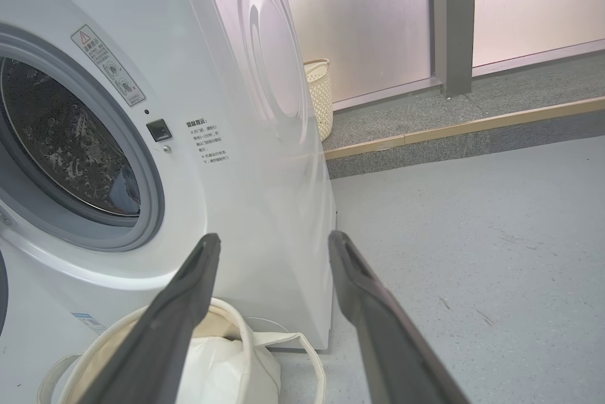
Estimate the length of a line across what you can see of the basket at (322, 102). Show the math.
Real size ~ 26.4 cm
Edges: (316, 59), (328, 135)
Size in the image = sqrt((328 - 316)**2 + (135 - 59)**2) = 77 px
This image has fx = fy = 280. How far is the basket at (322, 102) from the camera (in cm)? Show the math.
Distance from the camera = focal length * real size / size in the image = 280 * 26.4 / 77 = 96.0 cm
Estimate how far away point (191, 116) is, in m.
0.274
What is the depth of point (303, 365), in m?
0.536
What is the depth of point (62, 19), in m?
0.259
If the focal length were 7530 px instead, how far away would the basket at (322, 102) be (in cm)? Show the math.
Distance from the camera = focal length * real size / size in the image = 7530 * 26.4 / 77 = 2581.7 cm
